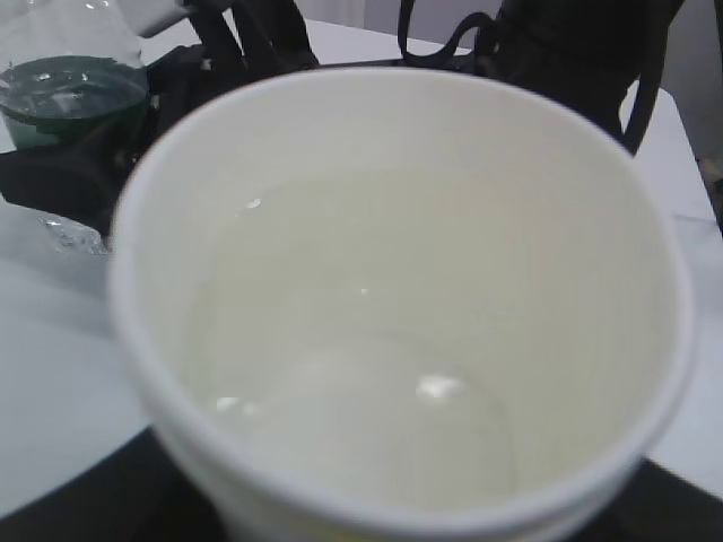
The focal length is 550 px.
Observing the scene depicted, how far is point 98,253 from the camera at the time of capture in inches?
11.40

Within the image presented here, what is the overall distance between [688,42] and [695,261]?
4.090 ft

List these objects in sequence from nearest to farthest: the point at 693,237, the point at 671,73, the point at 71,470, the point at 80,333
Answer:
the point at 71,470
the point at 80,333
the point at 693,237
the point at 671,73

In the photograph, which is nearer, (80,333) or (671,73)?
(80,333)

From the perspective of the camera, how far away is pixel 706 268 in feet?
1.05

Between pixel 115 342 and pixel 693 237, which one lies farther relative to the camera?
pixel 693 237

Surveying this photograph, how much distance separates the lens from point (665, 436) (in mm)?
237

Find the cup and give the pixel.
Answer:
(395, 125)

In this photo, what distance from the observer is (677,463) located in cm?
22.8

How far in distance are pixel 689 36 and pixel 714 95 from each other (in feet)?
0.63

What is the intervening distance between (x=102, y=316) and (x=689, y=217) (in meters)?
0.35

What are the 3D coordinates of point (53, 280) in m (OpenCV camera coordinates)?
(-0.151, 0.014, 0.274)

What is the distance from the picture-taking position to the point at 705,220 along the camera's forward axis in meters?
0.36

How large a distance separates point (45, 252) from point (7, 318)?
0.05 m

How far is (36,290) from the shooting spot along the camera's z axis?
0.27 m

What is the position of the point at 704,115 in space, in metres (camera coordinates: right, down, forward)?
(0.888, -0.355, 1.453)

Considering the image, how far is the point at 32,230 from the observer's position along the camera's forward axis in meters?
0.30

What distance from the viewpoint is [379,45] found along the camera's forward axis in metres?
0.54
